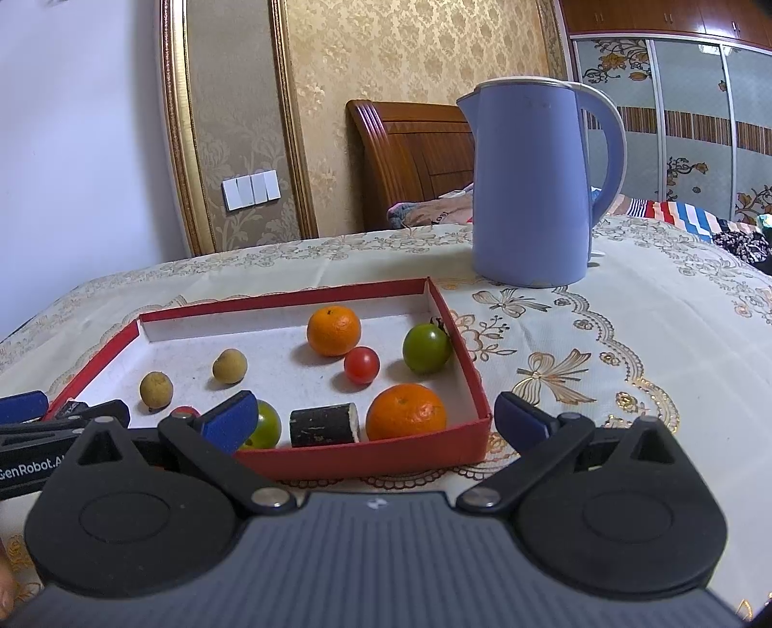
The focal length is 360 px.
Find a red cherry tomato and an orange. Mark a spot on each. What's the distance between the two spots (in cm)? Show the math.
Red cherry tomato: pixel (360, 365), depth ≈ 24.2 cm
Orange: pixel (406, 408), depth ≈ 17.9 cm
Difference across the image ≈ 2.9 cm
Depth difference = 24.2 − 17.9 = 6.3 cm
Distance = √(difference across the image² + depth difference²) = √(2.9² + 6.3²) = 6.9 cm
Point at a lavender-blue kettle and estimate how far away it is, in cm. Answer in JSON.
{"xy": [537, 214], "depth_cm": 34.5}
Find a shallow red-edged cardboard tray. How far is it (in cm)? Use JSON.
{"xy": [178, 341], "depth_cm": 34.1}
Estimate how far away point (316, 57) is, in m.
1.026
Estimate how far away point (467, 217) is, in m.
1.048
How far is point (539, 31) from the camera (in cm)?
192.3
